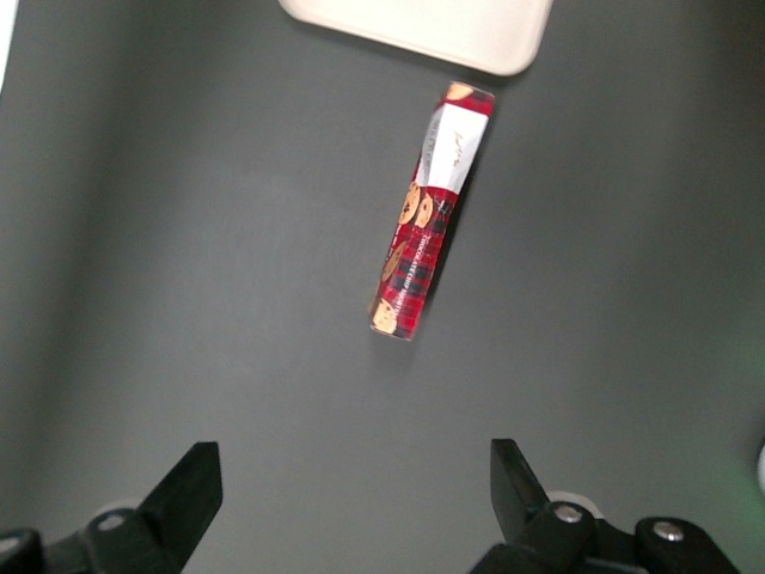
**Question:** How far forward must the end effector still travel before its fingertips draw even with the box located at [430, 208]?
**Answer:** 26.5 centimetres along the approach axis.

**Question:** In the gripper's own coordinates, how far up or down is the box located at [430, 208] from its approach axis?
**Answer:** The gripper should go 8.5 centimetres up.

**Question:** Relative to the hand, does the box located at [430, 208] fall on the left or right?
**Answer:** Pretty sure it's right.

